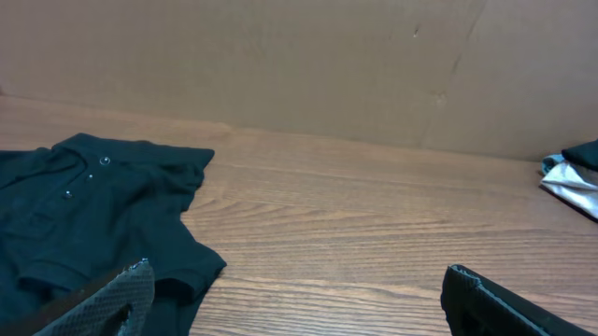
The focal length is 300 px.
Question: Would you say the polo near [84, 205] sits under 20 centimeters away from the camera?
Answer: No.

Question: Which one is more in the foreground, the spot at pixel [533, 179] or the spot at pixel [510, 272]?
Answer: spot at pixel [510, 272]

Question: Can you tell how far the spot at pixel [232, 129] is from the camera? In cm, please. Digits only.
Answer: 58.4

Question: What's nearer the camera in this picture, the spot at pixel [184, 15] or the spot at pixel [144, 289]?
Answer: spot at pixel [144, 289]

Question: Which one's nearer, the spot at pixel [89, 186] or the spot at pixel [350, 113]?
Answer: spot at pixel [89, 186]

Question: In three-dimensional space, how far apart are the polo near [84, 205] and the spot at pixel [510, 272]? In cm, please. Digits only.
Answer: 49.5

